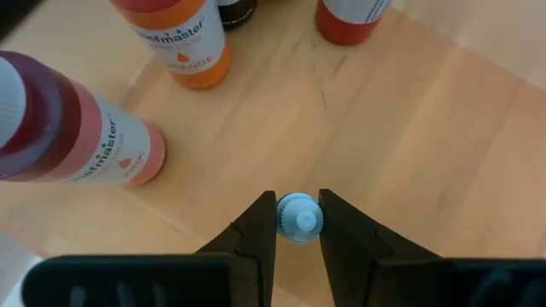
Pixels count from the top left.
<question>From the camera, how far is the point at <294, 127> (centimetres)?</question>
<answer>14.6 cm</answer>
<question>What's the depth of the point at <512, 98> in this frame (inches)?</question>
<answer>5.9 in</answer>
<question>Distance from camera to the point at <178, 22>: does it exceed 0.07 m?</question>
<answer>yep</answer>
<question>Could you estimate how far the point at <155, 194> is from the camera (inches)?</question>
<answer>5.5 in</answer>
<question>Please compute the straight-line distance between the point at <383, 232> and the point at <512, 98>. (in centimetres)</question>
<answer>14.0 cm</answer>
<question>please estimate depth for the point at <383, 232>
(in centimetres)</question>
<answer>7.0 cm</answer>
